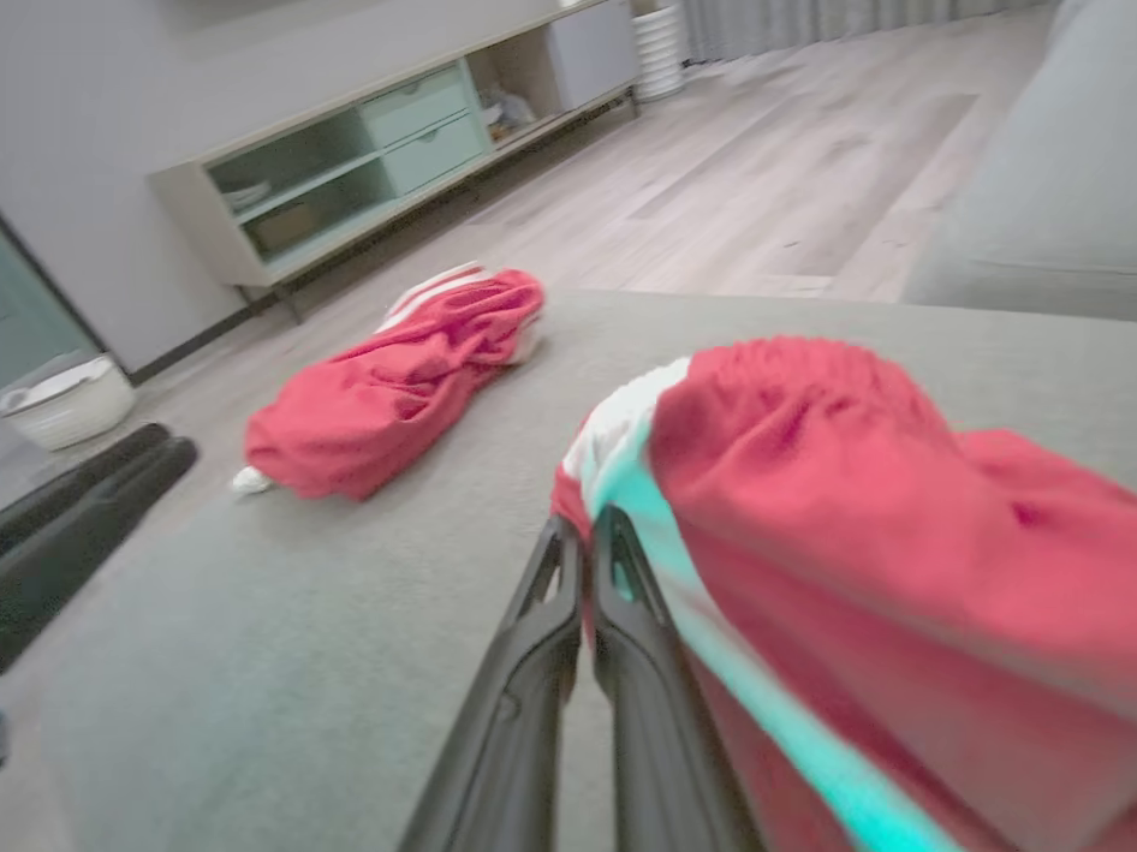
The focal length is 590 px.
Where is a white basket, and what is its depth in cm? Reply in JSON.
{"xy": [75, 406], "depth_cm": 168.6}
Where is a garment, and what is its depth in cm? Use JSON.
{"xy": [363, 410], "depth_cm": 34.1}
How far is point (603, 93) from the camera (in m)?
2.610
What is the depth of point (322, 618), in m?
0.293
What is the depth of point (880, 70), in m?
2.302
